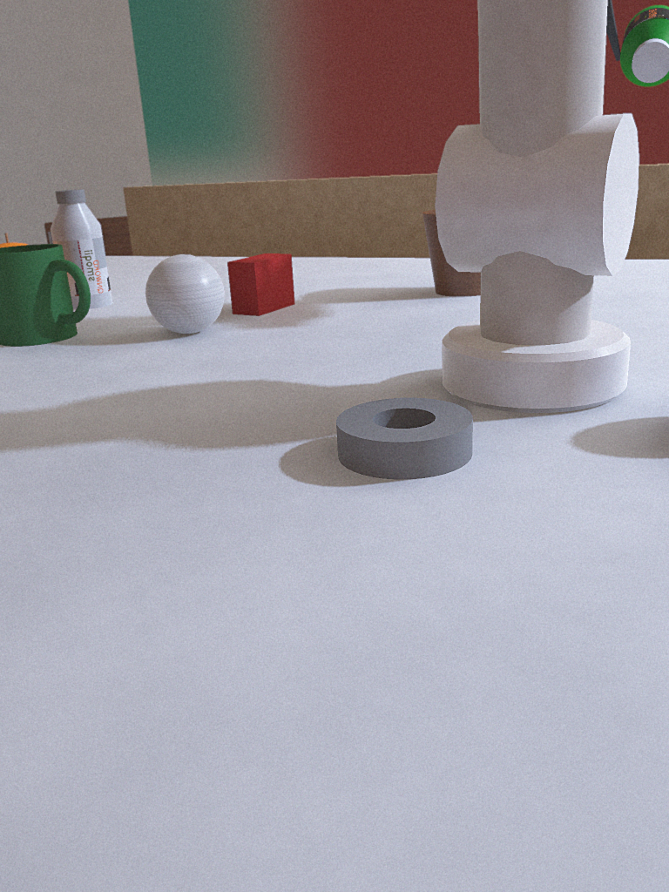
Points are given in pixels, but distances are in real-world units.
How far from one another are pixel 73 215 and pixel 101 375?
32.7 cm

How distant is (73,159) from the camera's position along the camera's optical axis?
512.9cm

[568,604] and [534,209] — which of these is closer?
[568,604]

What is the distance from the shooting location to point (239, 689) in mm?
229

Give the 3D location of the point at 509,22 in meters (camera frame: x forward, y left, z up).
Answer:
(0.395, -0.089, 0.216)

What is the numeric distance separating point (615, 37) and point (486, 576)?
0.578 meters

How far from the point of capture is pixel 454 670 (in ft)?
0.761

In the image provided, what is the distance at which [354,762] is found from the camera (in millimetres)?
199

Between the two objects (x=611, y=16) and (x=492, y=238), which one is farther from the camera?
(x=611, y=16)

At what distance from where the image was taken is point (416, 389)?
19.79 inches

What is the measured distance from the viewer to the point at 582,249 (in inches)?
16.47

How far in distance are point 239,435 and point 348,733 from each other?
9.84 inches

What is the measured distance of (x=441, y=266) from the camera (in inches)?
31.40

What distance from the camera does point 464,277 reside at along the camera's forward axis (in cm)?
79.1

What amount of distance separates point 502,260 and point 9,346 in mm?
462

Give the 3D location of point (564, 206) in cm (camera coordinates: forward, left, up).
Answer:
(40.8, -12.1, 12.6)

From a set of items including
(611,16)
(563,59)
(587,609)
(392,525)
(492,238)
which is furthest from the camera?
(611,16)
